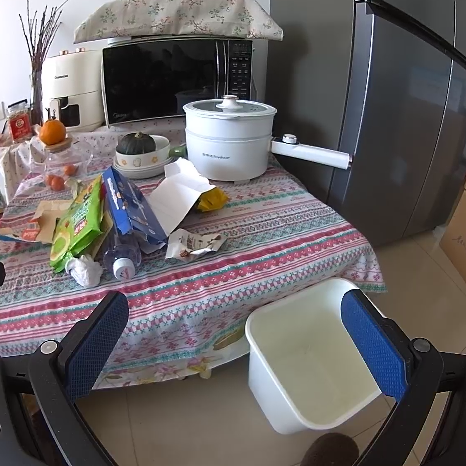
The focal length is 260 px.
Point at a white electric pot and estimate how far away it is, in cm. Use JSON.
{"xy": [228, 132], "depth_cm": 53.4}
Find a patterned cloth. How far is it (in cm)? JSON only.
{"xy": [286, 242], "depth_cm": 44.3}
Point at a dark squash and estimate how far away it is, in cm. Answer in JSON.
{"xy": [136, 143], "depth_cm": 58.1}
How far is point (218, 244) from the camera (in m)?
0.401
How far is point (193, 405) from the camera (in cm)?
44.6
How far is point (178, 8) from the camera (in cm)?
49.9
